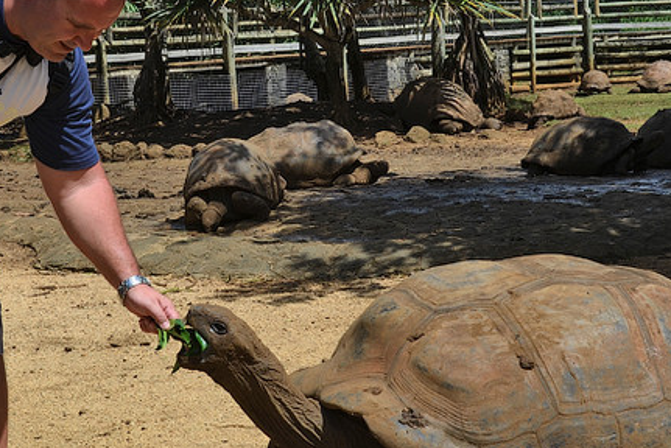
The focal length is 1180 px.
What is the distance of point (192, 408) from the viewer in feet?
15.1

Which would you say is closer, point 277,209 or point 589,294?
point 589,294

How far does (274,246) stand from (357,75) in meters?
10.3

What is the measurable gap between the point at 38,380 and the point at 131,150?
8978 millimetres

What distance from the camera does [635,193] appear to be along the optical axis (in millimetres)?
8702

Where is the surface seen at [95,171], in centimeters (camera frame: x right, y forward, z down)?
(-66, 321, -14)

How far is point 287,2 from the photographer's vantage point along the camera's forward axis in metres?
14.1

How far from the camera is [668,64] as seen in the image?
18930mm

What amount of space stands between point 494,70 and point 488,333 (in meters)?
14.2

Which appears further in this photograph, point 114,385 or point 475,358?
point 114,385

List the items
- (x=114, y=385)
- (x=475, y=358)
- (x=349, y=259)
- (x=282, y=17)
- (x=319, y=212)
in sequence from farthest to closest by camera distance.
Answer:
(x=282, y=17), (x=319, y=212), (x=349, y=259), (x=114, y=385), (x=475, y=358)

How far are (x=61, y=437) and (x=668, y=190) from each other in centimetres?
596

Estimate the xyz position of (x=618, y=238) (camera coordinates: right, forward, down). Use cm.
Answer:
(171, 725, 9)

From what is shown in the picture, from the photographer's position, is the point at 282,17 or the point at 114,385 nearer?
the point at 114,385

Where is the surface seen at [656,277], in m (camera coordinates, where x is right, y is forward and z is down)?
(0.90, 3.39, 0.15)

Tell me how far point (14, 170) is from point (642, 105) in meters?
8.53

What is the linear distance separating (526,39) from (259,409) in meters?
18.3

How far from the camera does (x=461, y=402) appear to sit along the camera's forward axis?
115 inches

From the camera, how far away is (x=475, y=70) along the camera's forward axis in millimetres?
16764

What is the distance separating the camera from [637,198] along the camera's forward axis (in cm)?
845

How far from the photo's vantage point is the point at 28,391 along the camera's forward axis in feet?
16.2

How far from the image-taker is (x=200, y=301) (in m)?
6.79

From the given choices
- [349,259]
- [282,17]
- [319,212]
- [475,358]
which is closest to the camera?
[475,358]
